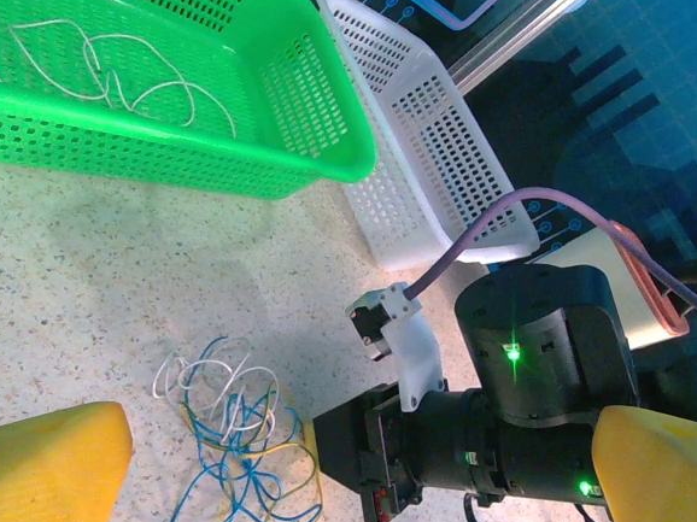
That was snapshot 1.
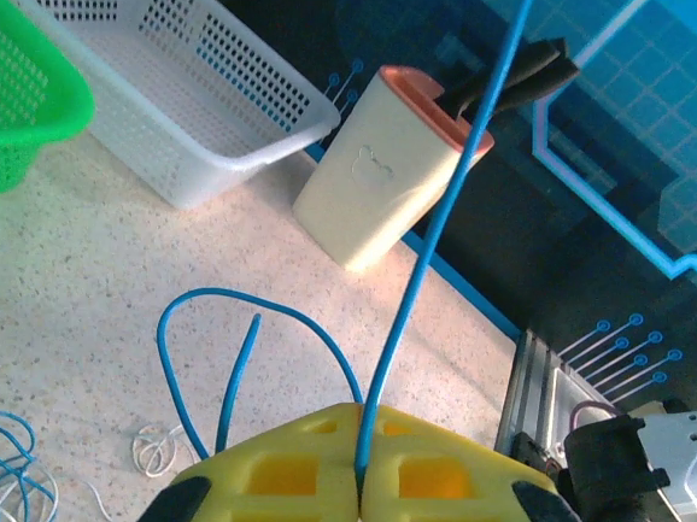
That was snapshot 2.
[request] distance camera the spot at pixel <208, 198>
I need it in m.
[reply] 0.478
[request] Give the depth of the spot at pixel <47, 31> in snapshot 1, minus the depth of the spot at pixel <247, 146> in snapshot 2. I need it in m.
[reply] -0.255
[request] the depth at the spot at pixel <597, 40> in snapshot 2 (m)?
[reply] 0.547
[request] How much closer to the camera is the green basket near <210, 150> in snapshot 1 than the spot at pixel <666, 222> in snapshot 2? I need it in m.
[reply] 0.307
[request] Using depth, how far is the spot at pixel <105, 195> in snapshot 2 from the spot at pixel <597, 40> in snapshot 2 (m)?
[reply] 0.570
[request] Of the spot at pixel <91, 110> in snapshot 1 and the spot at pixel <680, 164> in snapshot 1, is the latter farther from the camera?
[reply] Yep.
